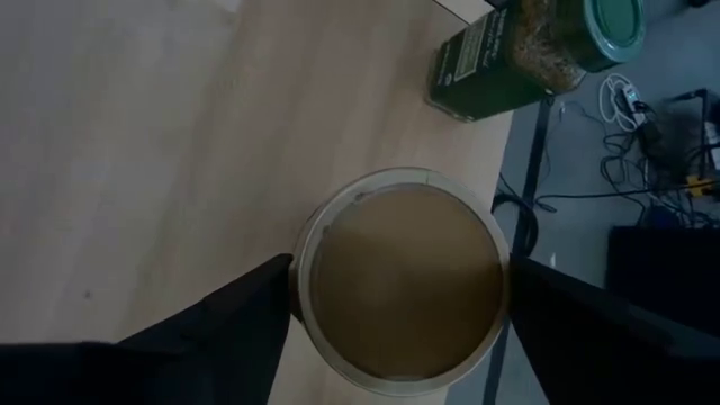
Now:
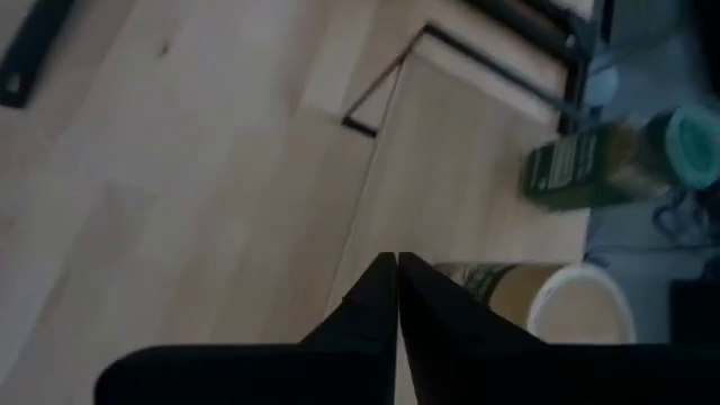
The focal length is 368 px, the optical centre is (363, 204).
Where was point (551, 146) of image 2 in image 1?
[463, 32]
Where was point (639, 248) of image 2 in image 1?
[585, 195]
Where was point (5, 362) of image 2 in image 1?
out of view
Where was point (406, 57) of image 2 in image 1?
out of view
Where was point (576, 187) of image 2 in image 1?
[483, 77]
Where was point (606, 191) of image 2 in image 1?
[515, 81]
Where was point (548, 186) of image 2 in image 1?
[454, 79]
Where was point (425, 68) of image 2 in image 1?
out of view
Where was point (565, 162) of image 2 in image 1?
[473, 49]
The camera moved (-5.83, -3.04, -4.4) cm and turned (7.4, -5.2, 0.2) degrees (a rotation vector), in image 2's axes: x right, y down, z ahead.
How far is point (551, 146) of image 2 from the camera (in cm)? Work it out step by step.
Same point in image 1: (463, 32)
Lens distortion: small
Without the rotation = (463, 32) rotated by (-7.4, 5.2, -0.2) degrees = (493, 83)
Disparity in y = 83 - 146 = -63 px
Pixels from centre = 83 - 204 = -121 px
Depth = (focal length · move down - pixels from centre · move ahead) / disparity = (368 · (-3.04) - (-121) · (-4.4)) / (-63) = (-1118.72 - 532.4) / (-63) = -1651.12 / (-63) = 26.2 cm
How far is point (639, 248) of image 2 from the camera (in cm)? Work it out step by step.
Same point in image 1: (585, 195)
Lens distortion: small
Without the rotation = (585, 195) rotated by (-7.4, 5.2, -0.2) degrees = (635, 243)
Disparity in y = 243 - 248 = -5 px, too small to triangulate
Estimated depth ≈ 167.9 cm
